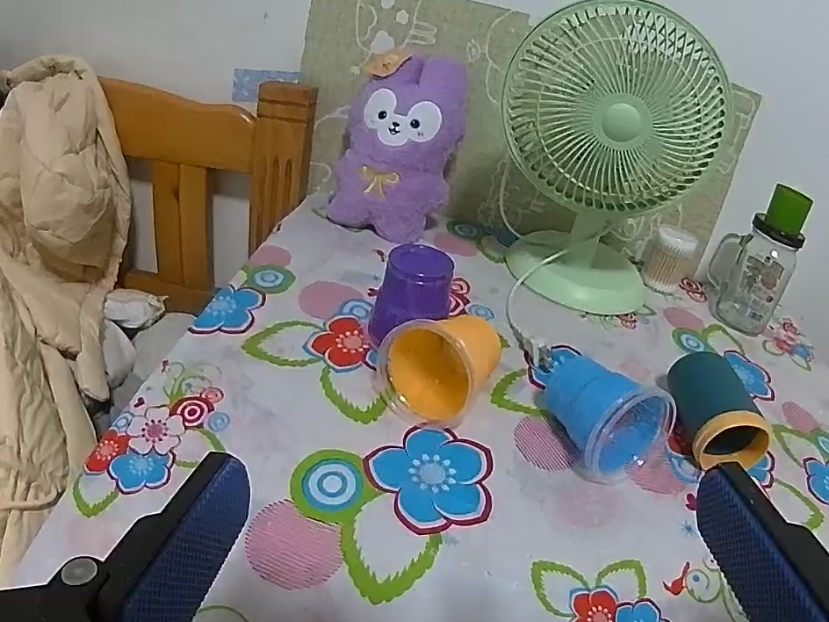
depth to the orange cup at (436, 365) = 15.6 inches.
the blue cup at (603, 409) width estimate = 2.6 inches.
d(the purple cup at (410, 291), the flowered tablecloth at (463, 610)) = 9.5 inches.
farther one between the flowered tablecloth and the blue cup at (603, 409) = The blue cup.
